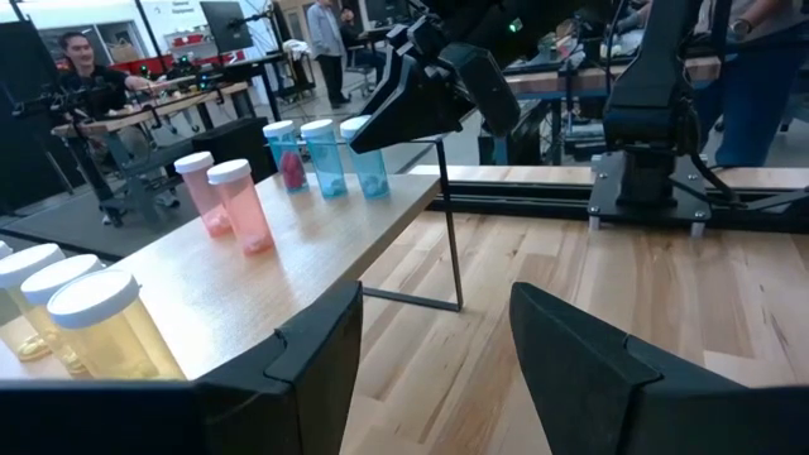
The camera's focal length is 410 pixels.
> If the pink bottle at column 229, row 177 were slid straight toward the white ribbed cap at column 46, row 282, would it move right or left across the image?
Left.
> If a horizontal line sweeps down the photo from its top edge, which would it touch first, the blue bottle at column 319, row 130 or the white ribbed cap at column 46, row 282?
The blue bottle.
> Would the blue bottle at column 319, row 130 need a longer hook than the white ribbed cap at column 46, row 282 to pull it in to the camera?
Yes.
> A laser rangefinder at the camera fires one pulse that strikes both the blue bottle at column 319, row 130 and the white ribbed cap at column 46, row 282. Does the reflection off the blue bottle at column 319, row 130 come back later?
Yes.
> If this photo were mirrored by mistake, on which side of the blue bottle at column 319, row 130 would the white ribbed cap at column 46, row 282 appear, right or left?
Right.
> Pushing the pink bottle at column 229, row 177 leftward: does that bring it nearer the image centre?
No.
